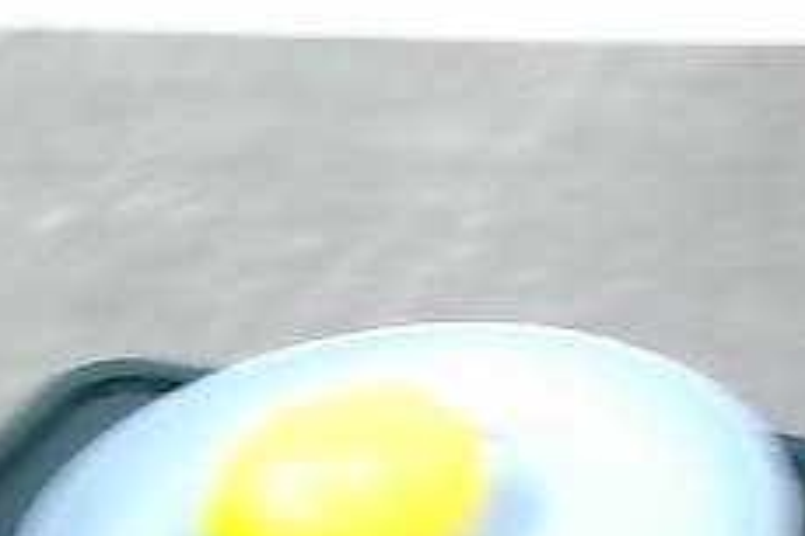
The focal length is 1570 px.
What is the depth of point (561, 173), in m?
0.650
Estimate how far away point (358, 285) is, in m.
0.581
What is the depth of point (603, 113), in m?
0.696
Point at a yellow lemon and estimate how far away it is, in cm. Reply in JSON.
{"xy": [348, 492], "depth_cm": 38.0}
